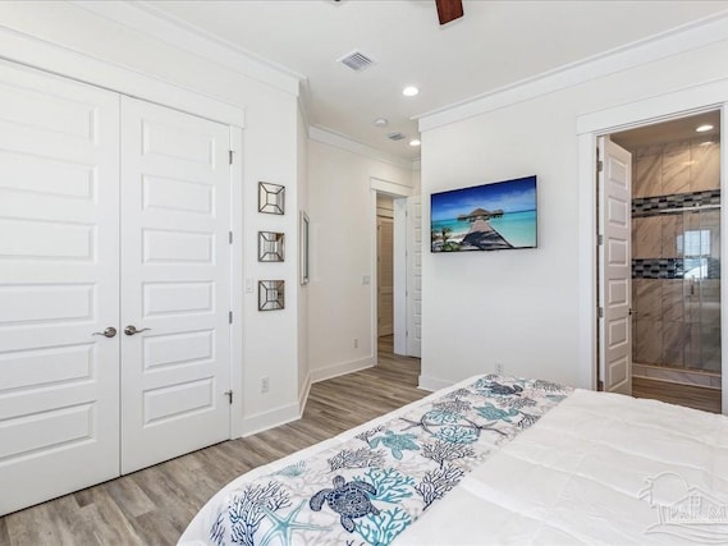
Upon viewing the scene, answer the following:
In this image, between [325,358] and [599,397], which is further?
[325,358]

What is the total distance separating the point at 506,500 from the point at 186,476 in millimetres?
2091

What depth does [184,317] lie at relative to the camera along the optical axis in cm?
262

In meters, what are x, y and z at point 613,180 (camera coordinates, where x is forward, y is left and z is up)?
(3.31, -2.11, 0.78)

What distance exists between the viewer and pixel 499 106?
3594mm

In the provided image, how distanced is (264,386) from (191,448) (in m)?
0.67

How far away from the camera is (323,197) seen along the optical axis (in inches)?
178

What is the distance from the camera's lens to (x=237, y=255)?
2.88m

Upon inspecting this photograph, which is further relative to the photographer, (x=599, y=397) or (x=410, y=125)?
(x=410, y=125)

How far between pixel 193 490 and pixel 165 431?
0.51 m

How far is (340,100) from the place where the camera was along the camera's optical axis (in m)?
3.72

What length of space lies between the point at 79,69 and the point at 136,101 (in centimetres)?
31

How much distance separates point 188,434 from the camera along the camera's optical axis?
8.66 feet

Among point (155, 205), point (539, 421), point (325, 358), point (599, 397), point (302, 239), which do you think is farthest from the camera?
point (325, 358)

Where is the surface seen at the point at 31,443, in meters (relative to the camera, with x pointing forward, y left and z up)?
(2.02, 1.82, -0.93)

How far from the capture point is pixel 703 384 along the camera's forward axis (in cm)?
450

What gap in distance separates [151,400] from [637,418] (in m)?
2.70

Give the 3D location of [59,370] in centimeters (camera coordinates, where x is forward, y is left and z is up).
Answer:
(211, 174, -55)

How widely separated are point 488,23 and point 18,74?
282 cm

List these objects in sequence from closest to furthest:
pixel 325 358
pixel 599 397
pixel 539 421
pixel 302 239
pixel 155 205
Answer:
pixel 539 421, pixel 599 397, pixel 155 205, pixel 302 239, pixel 325 358

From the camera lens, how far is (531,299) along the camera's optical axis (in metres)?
3.42

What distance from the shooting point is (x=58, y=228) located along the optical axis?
6.85 feet
